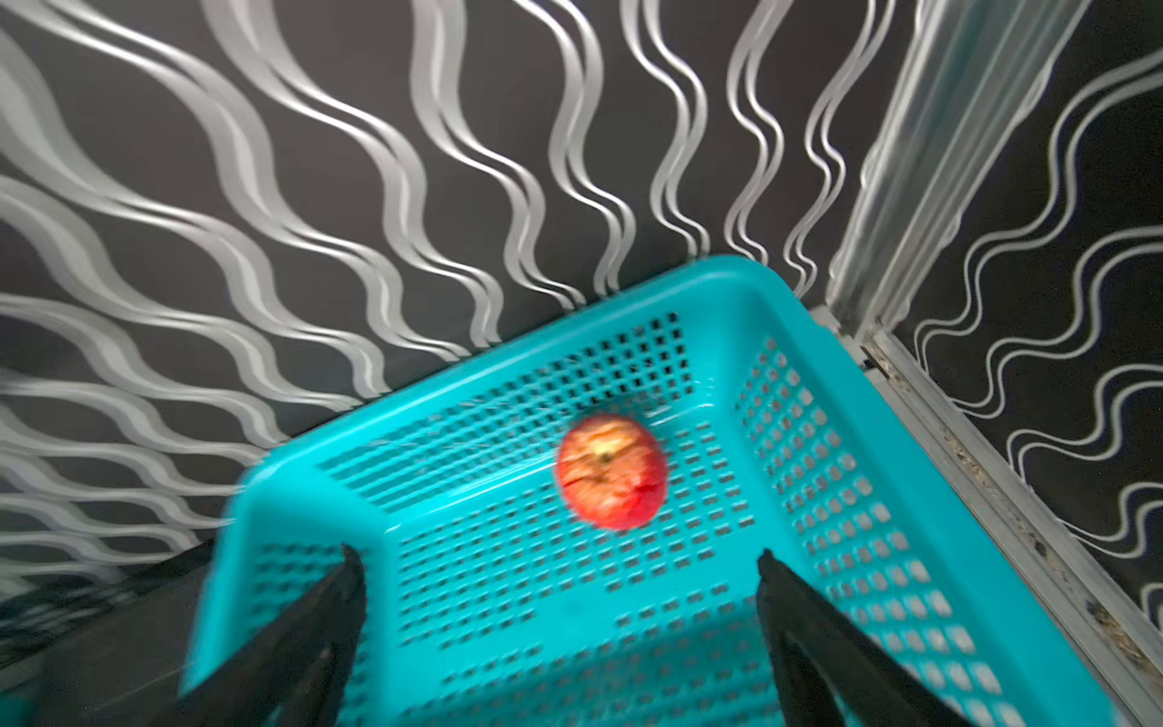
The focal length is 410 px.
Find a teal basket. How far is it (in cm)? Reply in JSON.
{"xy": [539, 619], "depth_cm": 26.4}
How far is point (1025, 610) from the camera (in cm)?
13.0
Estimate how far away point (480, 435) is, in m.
0.278
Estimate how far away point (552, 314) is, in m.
0.255
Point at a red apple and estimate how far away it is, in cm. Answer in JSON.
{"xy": [611, 463], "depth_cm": 24.0}
